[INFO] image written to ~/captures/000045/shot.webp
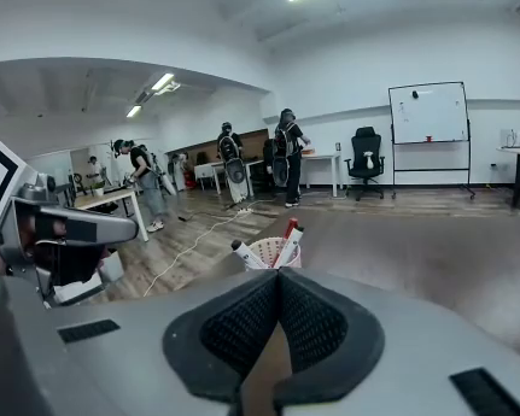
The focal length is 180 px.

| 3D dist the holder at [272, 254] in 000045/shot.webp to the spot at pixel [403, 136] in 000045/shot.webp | 3.03 meters |
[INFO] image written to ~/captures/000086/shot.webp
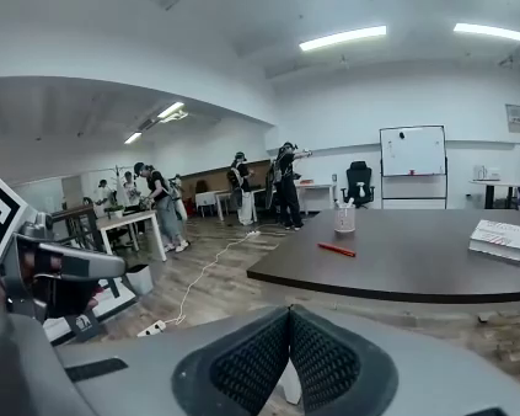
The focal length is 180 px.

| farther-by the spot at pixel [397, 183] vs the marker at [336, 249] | 2.39 meters |
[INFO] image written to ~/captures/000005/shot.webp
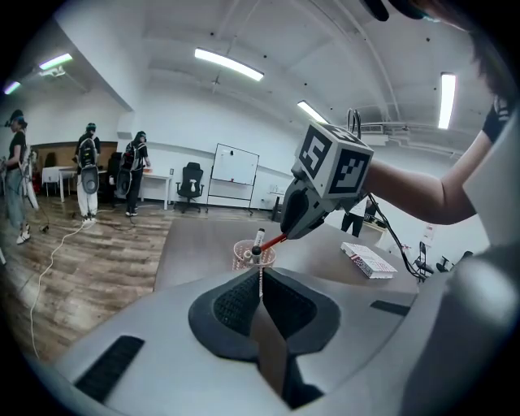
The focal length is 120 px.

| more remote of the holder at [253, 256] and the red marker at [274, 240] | the red marker |
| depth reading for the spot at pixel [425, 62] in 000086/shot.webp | 2.09 meters |
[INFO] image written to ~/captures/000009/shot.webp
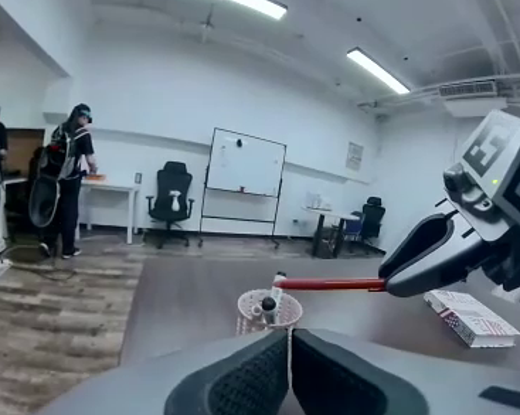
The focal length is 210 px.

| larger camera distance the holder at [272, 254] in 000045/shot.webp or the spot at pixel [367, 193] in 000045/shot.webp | the spot at pixel [367, 193] in 000045/shot.webp |
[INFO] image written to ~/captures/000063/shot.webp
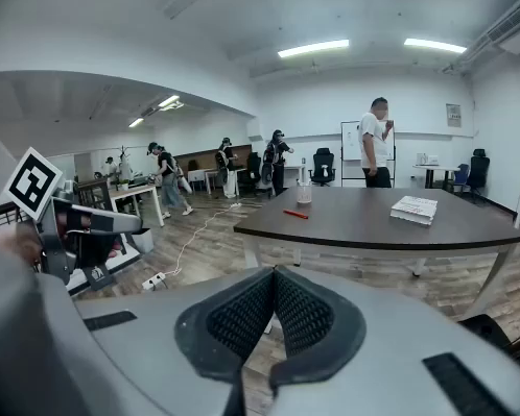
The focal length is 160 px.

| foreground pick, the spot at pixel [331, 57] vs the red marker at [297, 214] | the red marker at [297, 214] |
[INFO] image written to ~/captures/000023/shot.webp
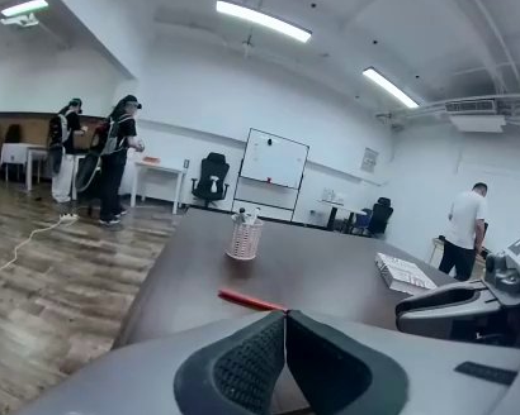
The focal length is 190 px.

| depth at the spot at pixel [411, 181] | 3.51 meters |
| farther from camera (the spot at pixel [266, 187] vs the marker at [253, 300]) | the spot at pixel [266, 187] |
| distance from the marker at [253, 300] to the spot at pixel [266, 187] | 3.47 meters |
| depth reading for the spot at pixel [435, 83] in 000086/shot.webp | 2.10 meters |
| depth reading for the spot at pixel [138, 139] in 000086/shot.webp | 6.00 meters |
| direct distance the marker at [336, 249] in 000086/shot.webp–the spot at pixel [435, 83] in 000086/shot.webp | 4.12 meters |
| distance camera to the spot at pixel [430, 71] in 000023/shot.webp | 2.05 meters |
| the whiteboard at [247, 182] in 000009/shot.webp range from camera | 3.36 meters |
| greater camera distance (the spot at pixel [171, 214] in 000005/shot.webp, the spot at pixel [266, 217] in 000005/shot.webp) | the spot at pixel [266, 217] in 000005/shot.webp |
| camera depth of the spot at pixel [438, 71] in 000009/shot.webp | 2.47 meters |
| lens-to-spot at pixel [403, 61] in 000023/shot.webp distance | 2.15 meters |
